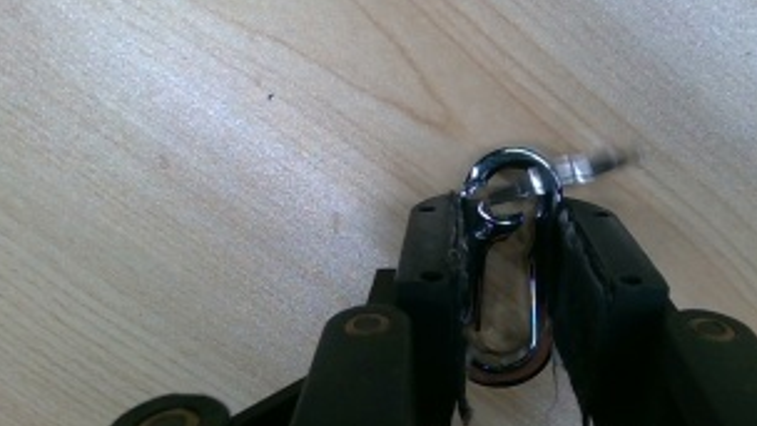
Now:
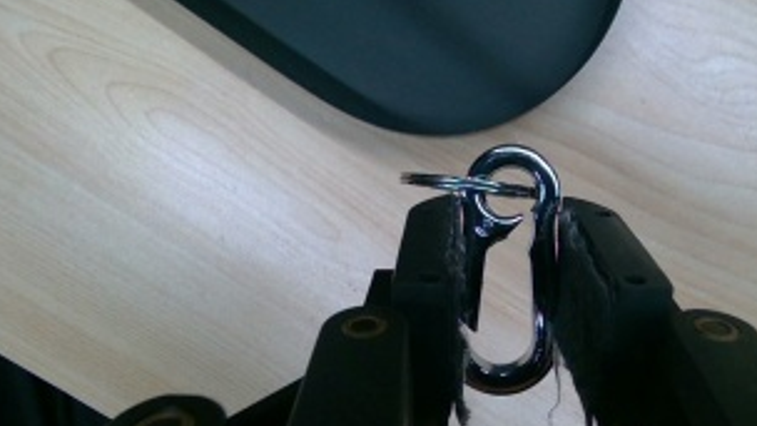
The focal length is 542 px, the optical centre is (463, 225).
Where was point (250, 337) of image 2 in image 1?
[11, 190]
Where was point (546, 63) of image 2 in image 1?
out of view
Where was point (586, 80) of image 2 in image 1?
out of view
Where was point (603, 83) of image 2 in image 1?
out of view
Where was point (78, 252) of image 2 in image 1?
out of view
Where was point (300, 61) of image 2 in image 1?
out of view
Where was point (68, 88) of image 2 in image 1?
out of view
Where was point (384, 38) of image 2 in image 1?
out of view
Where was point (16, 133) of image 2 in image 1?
out of view
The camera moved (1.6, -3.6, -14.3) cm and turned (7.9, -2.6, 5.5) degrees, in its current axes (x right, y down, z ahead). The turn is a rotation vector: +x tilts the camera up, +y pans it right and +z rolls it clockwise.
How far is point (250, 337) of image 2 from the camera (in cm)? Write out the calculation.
Match in image 1: (11, 190)
Lens distortion: small
Without the rotation = (11, 190) rotated by (-7.9, 2.6, -5.5) degrees = (51, 306)
Parallax in x = 51 - 250 = -199 px
Pixels from centre = 51 - 463 = -412 px
Depth = (focal length × move right - pixels from centre × move ahead) / parallax = (542 × 1.6 - (-412) × (-14.3)) / (-199) = (867.2 - 5891.6) / (-199) = -5024.4 / (-199) = 25.2 cm
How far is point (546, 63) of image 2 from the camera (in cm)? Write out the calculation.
Match in image 1: out of view, so can't triangulate
Estimated depth ≈ 23.5 cm
